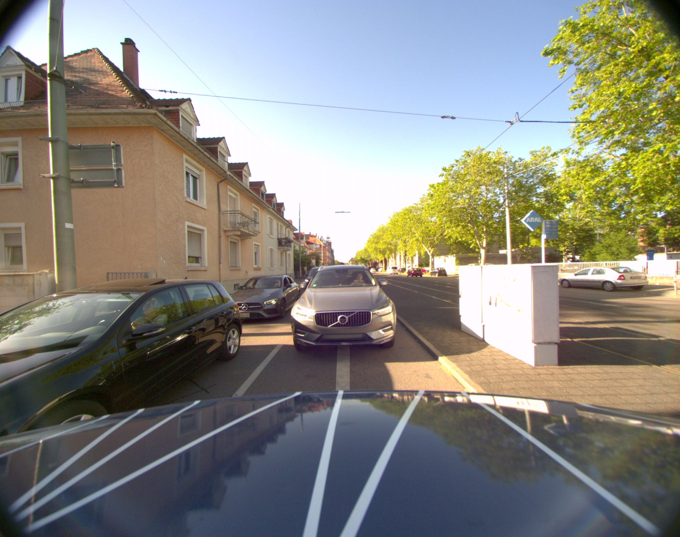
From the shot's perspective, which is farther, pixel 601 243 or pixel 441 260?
pixel 441 260

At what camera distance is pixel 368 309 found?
13.3 ft

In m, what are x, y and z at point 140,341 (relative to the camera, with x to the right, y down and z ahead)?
(-2.40, 0.83, 2.85)

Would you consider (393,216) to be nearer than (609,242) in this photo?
No

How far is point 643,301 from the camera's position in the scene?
984 centimetres

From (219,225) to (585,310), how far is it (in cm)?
1663

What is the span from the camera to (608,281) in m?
13.8

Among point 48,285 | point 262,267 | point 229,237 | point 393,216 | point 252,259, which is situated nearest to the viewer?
point 48,285

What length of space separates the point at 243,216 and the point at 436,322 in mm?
12798

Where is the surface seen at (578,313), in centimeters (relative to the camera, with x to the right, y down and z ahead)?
(724, 129, 727)

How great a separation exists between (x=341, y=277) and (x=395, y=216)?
187 feet

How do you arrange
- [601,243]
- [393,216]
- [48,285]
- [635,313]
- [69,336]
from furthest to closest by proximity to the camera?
[393,216], [601,243], [635,313], [48,285], [69,336]

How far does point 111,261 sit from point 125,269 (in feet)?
1.87

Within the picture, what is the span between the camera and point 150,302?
9.16ft

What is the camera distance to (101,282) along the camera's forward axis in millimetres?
9270

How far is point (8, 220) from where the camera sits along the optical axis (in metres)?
9.23

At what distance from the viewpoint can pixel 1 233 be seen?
942 cm

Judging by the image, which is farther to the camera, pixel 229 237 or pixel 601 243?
pixel 601 243

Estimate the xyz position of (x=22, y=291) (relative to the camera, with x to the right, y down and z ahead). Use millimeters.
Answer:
(-7700, 489, 5775)

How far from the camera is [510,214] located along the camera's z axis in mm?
27606

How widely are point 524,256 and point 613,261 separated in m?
22.0

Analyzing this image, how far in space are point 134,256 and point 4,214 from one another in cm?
528

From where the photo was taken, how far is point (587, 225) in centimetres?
4146
